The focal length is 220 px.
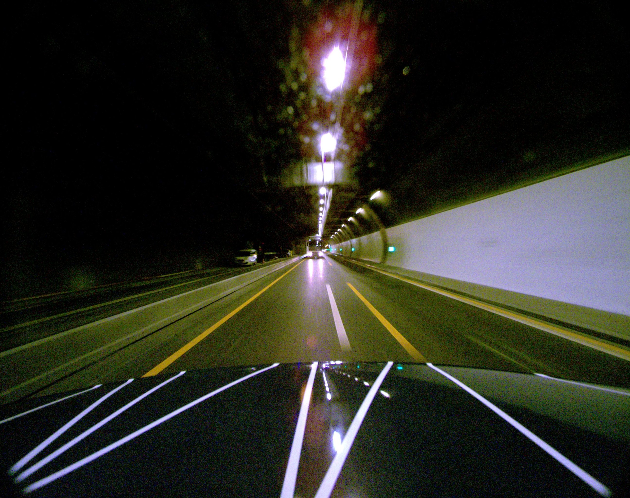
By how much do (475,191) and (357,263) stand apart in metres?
16.2

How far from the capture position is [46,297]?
28.1 feet

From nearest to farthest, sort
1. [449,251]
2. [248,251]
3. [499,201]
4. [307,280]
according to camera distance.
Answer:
[499,201] → [449,251] → [307,280] → [248,251]

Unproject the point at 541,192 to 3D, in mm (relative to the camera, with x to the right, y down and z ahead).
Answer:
(5808, -1520, 5709)

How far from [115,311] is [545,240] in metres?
12.3

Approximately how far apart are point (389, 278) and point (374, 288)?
3.30 m

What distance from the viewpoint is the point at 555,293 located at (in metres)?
5.41

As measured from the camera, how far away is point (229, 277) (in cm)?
1473

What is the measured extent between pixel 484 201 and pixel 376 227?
44.1 ft

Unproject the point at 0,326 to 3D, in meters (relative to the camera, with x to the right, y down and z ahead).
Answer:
(-7.88, 1.88, 5.52)

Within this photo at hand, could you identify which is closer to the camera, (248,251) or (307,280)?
(307,280)

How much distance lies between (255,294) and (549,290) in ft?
28.9

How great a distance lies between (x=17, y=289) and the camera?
7898 millimetres

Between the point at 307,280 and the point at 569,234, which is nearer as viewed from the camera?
the point at 569,234

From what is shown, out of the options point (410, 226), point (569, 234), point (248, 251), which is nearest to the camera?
point (569, 234)

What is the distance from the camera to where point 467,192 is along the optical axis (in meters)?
8.15

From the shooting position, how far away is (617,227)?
4.42 meters

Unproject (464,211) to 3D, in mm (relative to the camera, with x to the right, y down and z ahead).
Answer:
(5833, -1564, 8713)

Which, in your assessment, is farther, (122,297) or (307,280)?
(307,280)

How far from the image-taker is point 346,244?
4707 centimetres

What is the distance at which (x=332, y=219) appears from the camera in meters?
28.6

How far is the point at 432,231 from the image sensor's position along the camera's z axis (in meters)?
11.5

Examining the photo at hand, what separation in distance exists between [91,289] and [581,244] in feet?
56.7
